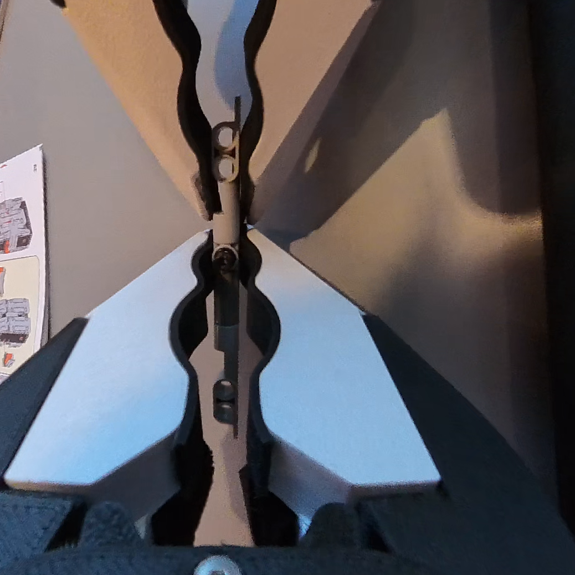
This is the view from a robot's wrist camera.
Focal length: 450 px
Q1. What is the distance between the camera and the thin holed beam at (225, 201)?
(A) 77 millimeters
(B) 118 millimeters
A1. (B) 118 millimeters

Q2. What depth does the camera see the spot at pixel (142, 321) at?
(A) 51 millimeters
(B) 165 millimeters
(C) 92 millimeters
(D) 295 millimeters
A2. (C) 92 millimeters

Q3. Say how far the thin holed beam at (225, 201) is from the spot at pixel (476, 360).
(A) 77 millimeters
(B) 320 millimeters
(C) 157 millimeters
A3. (A) 77 millimeters

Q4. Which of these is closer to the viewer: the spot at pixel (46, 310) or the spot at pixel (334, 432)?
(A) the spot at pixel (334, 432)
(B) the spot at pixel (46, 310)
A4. (A) the spot at pixel (334, 432)

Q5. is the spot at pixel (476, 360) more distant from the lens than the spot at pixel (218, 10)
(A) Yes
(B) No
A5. (B) No

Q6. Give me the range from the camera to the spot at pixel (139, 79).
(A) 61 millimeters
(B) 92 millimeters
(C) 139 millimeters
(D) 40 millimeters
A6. (B) 92 millimeters

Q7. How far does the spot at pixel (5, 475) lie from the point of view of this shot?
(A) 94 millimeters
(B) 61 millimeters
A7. (B) 61 millimeters

